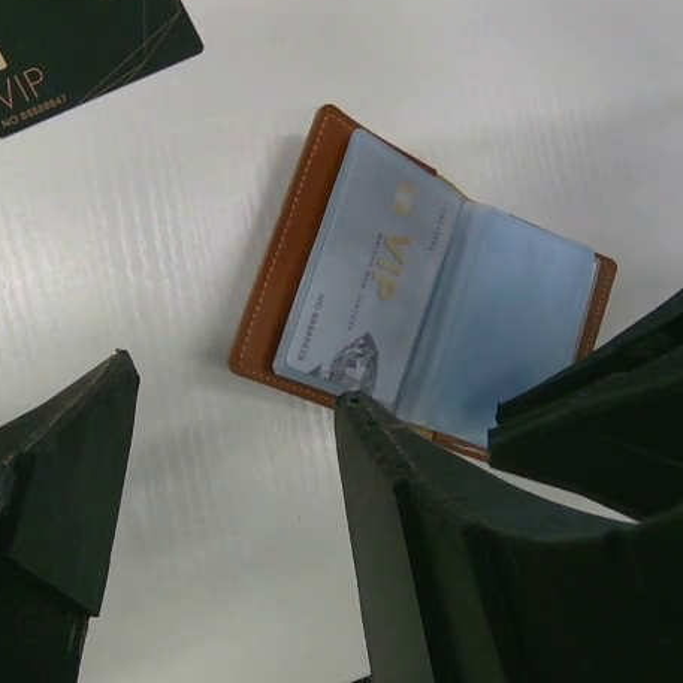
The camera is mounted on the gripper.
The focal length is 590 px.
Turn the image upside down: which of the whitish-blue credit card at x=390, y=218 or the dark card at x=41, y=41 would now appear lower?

the dark card

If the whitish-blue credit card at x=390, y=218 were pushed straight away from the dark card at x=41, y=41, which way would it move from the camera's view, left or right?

right

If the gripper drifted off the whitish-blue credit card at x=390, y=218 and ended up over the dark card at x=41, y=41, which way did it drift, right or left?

left

